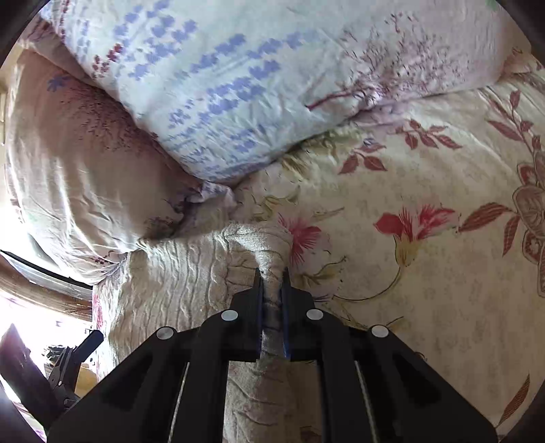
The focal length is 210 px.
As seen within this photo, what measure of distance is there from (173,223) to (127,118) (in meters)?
0.09

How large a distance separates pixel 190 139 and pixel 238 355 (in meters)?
0.13

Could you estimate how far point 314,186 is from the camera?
127 millimetres

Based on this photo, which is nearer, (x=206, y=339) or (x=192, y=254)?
(x=206, y=339)

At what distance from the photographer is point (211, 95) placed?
0.316ft

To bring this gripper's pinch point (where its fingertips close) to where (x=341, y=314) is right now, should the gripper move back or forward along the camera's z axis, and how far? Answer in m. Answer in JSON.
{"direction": "back", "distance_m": 0.034}

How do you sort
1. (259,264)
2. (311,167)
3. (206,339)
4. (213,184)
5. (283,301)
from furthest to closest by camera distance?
(213,184), (311,167), (259,264), (283,301), (206,339)

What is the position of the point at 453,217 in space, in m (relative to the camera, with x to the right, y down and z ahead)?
(0.093, -0.002, 0.078)

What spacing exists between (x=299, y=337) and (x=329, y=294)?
4.1cm

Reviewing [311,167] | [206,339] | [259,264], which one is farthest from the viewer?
[311,167]

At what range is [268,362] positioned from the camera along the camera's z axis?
0.278 feet

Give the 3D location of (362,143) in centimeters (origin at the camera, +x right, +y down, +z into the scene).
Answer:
(5.8, -4.9, 12.0)

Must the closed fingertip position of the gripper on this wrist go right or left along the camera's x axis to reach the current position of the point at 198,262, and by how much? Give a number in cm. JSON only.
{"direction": "left", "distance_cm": 4.8}

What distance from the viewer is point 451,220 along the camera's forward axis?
78 mm

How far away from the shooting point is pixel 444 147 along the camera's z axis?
0.09 m

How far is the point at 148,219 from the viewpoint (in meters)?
0.15

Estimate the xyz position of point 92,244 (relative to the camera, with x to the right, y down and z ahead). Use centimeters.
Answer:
(-17.7, 2.3, 14.9)

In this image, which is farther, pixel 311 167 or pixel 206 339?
pixel 311 167

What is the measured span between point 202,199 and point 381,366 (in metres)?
0.15

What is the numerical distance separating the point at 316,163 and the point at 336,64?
66 mm

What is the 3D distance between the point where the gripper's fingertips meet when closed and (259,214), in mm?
43

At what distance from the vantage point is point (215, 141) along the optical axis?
0.13 m

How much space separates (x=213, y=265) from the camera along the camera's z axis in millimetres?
122

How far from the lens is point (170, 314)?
0.12 metres

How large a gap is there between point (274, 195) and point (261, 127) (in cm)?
4.5

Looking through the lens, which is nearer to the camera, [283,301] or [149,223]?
[283,301]

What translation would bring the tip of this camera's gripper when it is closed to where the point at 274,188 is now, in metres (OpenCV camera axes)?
(0.000, -0.058, 0.012)
